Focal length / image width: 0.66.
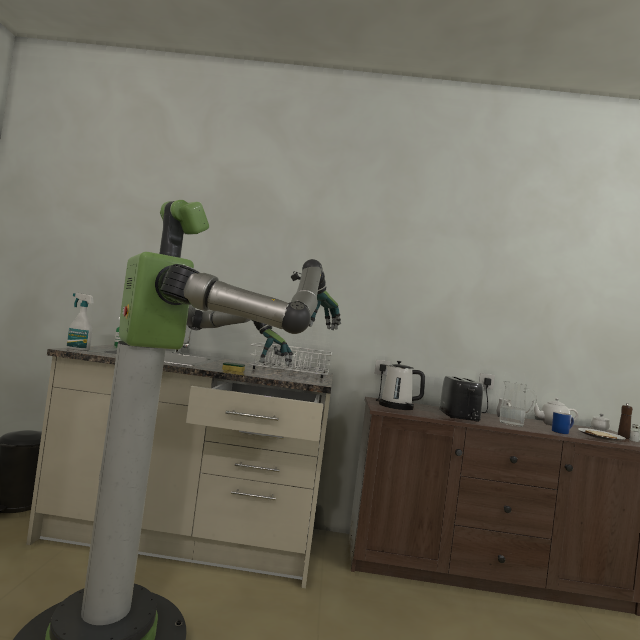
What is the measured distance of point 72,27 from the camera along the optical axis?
8.172 feet

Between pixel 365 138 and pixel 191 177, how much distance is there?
106.2 centimetres

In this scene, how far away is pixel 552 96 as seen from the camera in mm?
2503

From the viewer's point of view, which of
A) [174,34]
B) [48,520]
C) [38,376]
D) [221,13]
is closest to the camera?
[48,520]

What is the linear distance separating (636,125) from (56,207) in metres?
3.45

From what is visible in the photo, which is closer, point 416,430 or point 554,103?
point 416,430

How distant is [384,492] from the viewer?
2.10 m

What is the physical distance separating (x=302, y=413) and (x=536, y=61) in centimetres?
219.2

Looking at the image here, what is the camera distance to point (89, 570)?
138.5 centimetres

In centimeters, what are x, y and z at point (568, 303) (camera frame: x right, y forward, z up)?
(142.5, 247.3, 9.5)

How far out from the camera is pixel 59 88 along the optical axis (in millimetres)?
2631

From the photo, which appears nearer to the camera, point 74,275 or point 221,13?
point 221,13

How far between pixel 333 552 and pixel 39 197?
8.774ft

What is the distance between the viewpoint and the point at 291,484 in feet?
6.36

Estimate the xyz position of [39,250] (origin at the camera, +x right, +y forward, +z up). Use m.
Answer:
(-1.701, 2.614, 0.421)

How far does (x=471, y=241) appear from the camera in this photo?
2504mm

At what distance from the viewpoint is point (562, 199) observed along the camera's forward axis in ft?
8.16

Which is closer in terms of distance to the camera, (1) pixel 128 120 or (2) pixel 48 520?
(2) pixel 48 520

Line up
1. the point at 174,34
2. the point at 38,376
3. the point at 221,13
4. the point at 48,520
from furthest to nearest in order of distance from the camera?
the point at 38,376 > the point at 174,34 > the point at 221,13 > the point at 48,520

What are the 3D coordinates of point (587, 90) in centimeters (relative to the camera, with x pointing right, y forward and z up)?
(152.6, 246.0, 130.9)

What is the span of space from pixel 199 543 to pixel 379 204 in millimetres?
2017

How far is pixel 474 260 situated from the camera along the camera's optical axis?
250.1 cm

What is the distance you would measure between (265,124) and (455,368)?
5.983 feet
